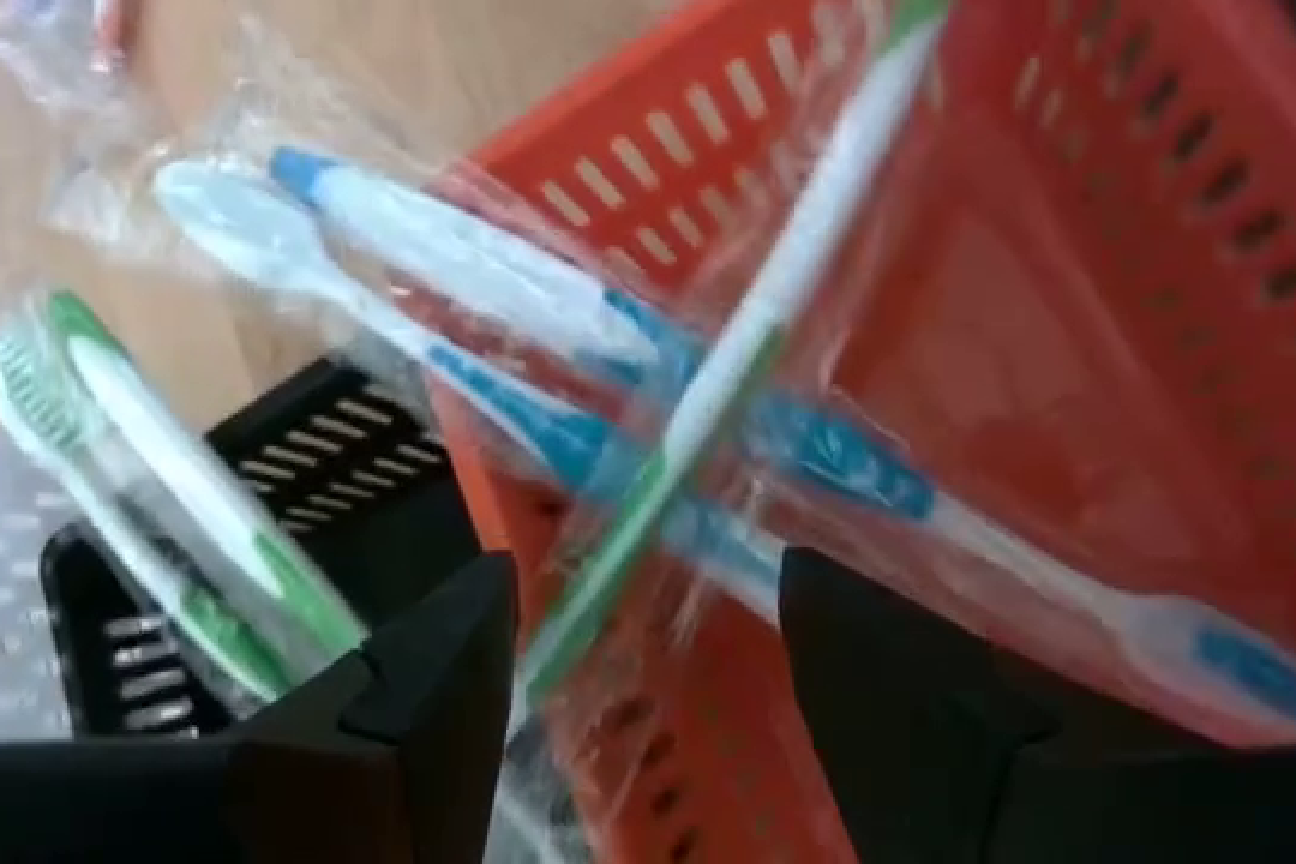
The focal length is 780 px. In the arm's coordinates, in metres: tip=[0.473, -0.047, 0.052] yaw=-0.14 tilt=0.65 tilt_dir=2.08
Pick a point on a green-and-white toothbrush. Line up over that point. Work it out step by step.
Green-and-white toothbrush: at (54, 421)
Spot straight below the gripper: (665, 574)
Error right in the picture ≈ -0.112 m
Error up in the picture ≈ 0.029 m
Picture right, in the arm's axes = (cos(yaw), sin(yaw)) = (cos(-0.14), sin(-0.14)) = (0.990, -0.140)
Picture up, in the arm's axes = (-sin(yaw), cos(yaw)) = (0.140, 0.990)
Move = error right × picture right + error up × picture up = -0.112 × (0.990, -0.140) + 0.029 × (0.140, 0.990) = (-0.107, 0.044) m
Target = tip + move = (0.473, -0.047) + (-0.107, 0.044) = (0.366, -0.003) m
Length of the move = √((-0.107)² + 0.044²) = 0.116 m
Already lined up (within 0.02 m)? 0.116 ≥ 0.02, so no
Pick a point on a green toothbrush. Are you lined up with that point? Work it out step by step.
Green toothbrush: at (834, 195)
Spot straight below the gripper: (665, 574)
Error right in the picture ≈ 0.029 m
Error up in the picture ≈ 0.054 m
Picture right, in the arm's axes = (cos(yaw), sin(yaw)) = (cos(-0.14), sin(-0.14)) = (0.990, -0.140)
Picture up, in the arm's axes = (-sin(yaw), cos(yaw)) = (0.140, 0.990)
Move = error right × picture right + error up × picture up = 0.029 × (0.990, -0.140) + 0.054 × (0.140, 0.990) = (0.036, 0.049) m
Target = tip + move = (0.473, -0.047) + (0.036, 0.049) = (0.509, 0.002) m
Length of the move = √(0.036² + 0.049²) = 0.061 m
Lined up (within 0.02 m)? 0.061 ≥ 0.02, so no
